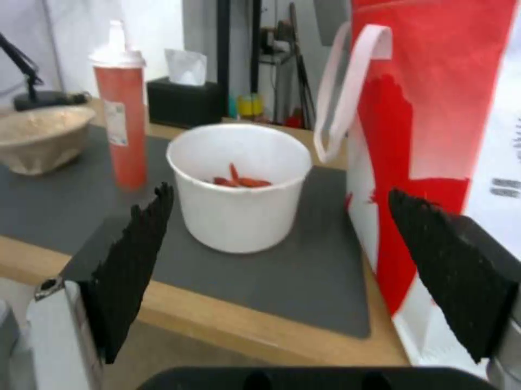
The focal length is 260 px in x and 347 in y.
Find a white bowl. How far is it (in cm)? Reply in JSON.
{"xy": [232, 220], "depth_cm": 35.6}
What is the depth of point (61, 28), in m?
0.969
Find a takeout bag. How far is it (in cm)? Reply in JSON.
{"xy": [427, 107], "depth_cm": 22.8}
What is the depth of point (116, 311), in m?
0.077
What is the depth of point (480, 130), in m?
0.204
